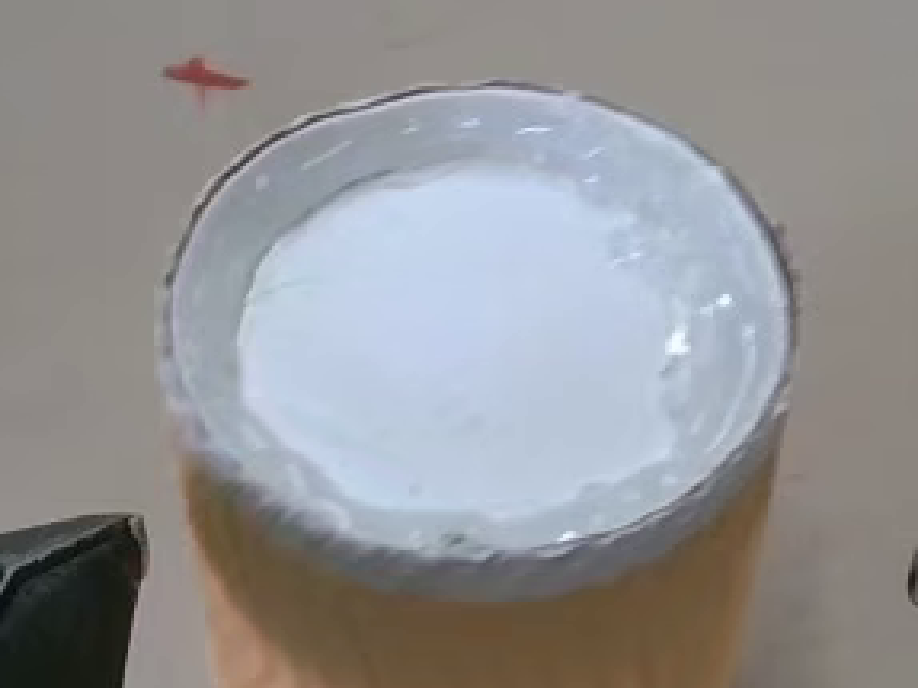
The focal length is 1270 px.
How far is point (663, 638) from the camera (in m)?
0.12
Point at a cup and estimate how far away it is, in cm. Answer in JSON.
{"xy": [481, 529], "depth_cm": 10.0}
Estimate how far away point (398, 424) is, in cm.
10.6
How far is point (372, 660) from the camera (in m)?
0.11
